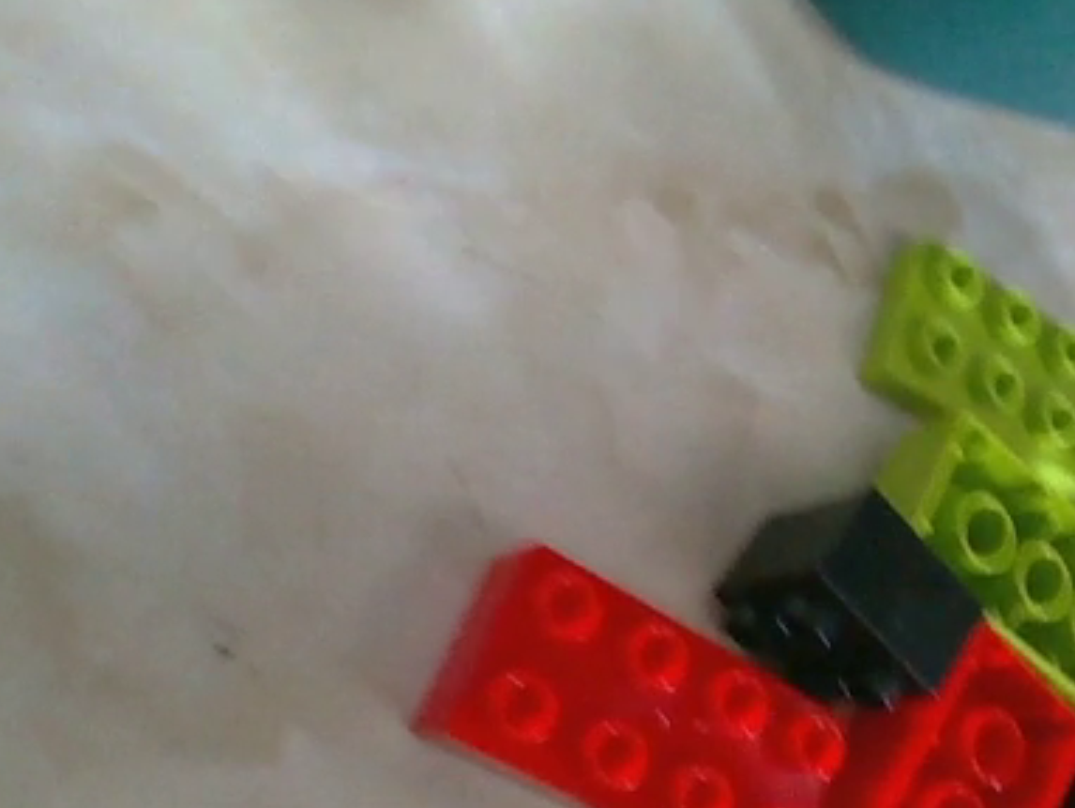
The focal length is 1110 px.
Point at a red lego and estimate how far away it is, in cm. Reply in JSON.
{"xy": [569, 685], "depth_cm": 16.2}
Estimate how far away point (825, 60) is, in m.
0.224
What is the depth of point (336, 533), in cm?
17.1
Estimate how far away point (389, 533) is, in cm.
17.4
